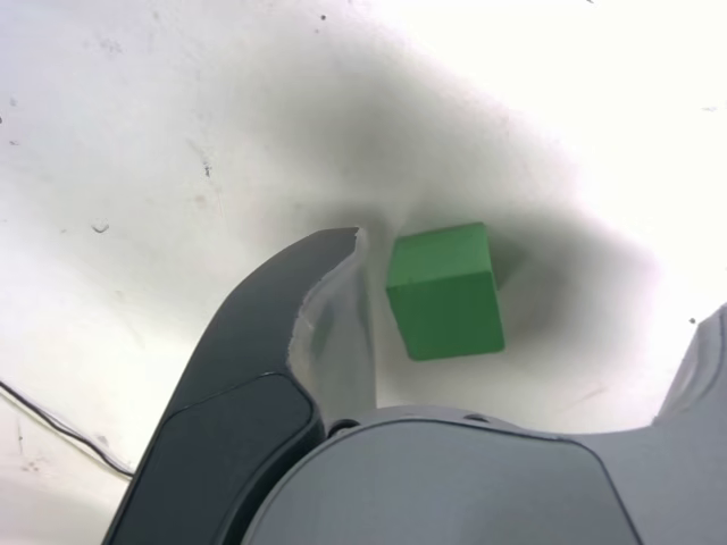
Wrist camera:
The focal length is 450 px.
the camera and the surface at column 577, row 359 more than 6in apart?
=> Yes.
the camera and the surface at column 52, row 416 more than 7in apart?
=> Yes.
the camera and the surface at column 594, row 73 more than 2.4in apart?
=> Yes.
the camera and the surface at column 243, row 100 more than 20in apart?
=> No.
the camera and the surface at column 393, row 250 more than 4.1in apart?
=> Yes.
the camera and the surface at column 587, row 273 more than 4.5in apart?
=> Yes.
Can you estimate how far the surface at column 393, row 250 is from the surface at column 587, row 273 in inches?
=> Approximately 3.4in.
